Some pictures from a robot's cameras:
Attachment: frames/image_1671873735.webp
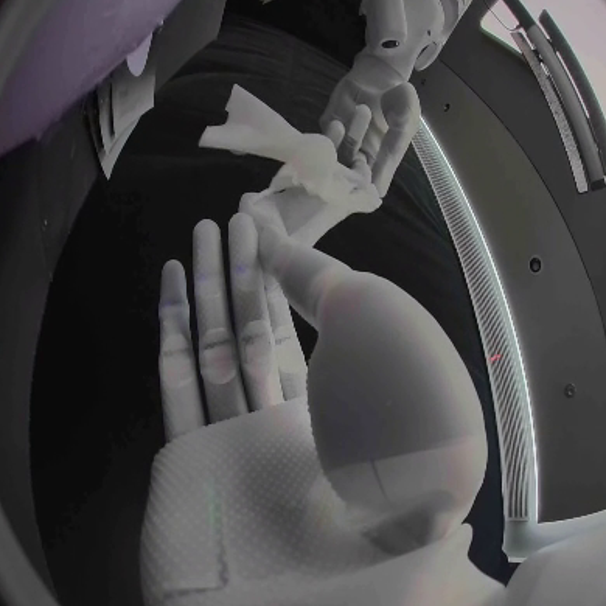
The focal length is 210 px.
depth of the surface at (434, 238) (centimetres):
116
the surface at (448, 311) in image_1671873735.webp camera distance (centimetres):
96
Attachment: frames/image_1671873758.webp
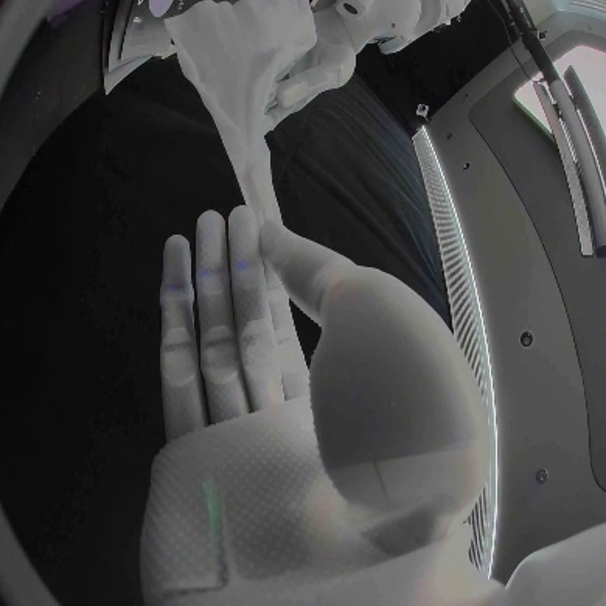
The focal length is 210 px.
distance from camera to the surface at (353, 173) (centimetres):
101
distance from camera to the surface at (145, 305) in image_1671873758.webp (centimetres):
38
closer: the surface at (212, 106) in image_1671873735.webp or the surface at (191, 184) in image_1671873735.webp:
surface at (191, 184) in image_1671873735.webp
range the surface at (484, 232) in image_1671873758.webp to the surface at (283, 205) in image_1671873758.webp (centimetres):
149
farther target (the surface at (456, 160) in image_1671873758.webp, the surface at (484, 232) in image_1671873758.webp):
surface at (456, 160) in image_1671873758.webp
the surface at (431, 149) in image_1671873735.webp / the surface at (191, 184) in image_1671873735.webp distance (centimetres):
191
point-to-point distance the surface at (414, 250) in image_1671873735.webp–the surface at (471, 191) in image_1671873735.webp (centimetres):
83
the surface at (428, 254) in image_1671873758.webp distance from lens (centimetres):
129
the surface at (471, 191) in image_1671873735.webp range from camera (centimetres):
116
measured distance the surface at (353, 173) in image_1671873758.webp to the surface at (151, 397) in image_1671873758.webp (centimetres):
112
